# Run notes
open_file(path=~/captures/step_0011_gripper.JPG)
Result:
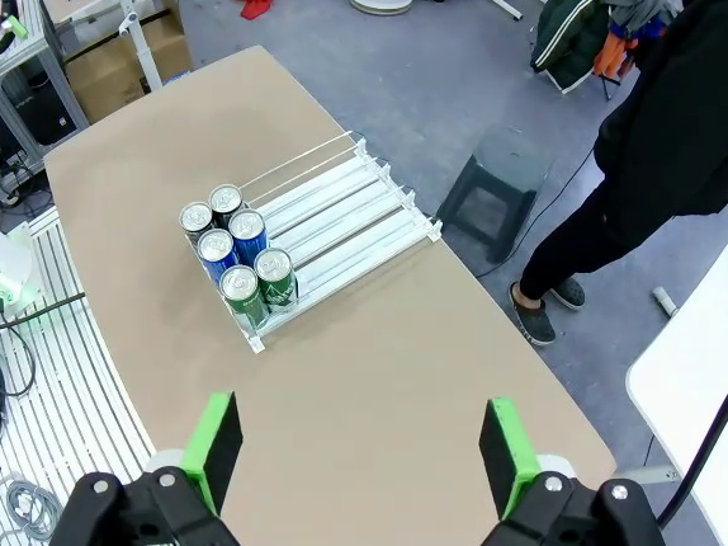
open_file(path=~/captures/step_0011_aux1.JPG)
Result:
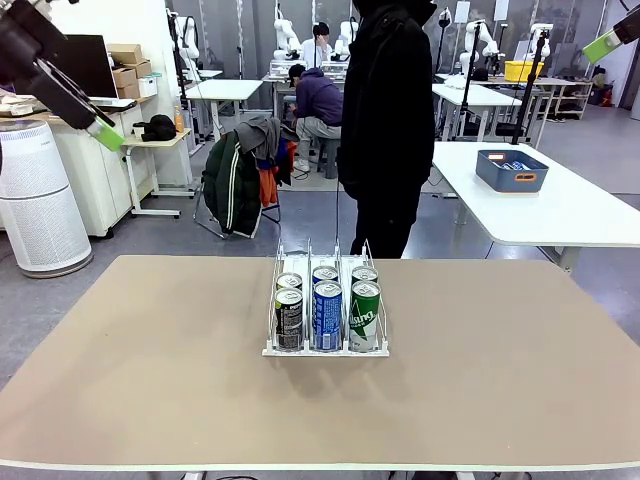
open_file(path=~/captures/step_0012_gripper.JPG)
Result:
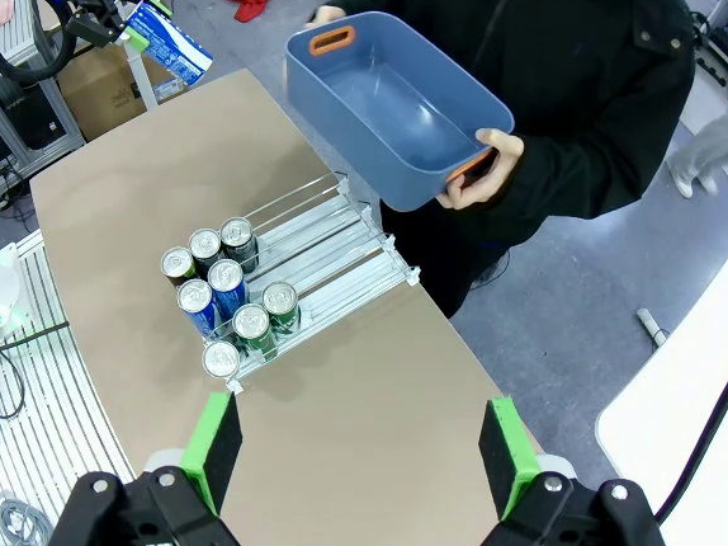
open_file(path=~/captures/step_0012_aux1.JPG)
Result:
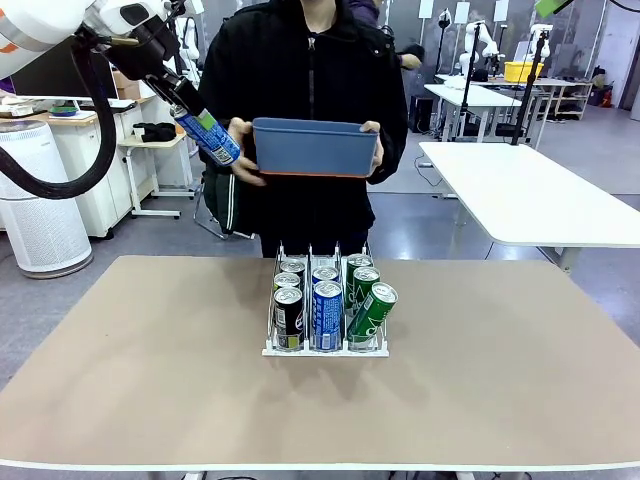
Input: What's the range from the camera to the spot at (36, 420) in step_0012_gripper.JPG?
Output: 75.5 centimeters.
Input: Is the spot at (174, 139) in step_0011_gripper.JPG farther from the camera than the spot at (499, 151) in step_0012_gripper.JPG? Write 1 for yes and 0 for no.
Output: 1
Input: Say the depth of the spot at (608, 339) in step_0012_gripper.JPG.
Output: 179.8 centimeters.
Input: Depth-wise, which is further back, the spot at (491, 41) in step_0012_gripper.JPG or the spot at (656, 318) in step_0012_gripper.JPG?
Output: The spot at (656, 318) in step_0012_gripper.JPG.
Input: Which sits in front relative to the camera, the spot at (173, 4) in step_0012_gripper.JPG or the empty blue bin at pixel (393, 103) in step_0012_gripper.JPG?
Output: The empty blue bin at pixel (393, 103) in step_0012_gripper.JPG.
